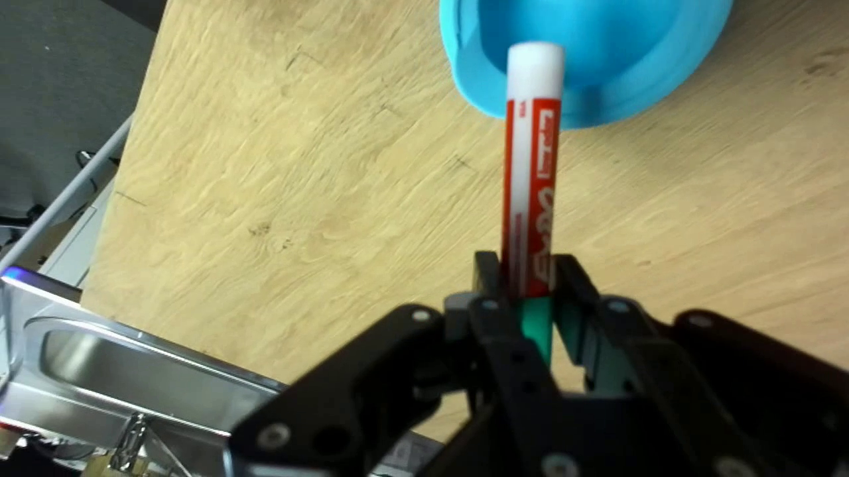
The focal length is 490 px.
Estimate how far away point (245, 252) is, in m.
0.459
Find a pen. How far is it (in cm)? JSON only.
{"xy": [530, 179], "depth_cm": 15.2}
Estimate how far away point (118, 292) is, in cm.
56.9
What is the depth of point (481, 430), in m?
0.087
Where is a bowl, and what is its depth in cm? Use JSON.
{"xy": [637, 99], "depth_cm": 18.7}
